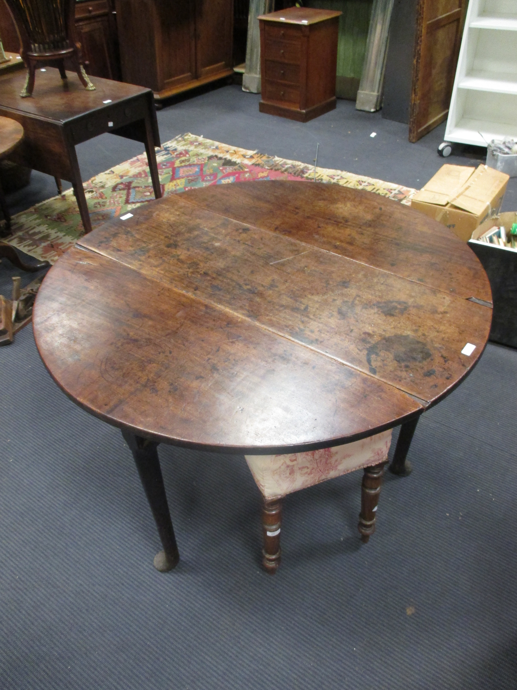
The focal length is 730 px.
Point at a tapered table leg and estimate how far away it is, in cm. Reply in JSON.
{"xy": [155, 497], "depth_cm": 210.6}
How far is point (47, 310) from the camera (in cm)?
206.7
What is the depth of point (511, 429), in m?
2.723
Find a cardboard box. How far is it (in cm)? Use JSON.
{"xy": [462, 196], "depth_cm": 301.5}
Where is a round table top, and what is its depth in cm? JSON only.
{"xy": [265, 315], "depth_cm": 204.3}
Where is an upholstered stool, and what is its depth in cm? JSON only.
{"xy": [313, 473], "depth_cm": 210.4}
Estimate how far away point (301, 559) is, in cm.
235.2
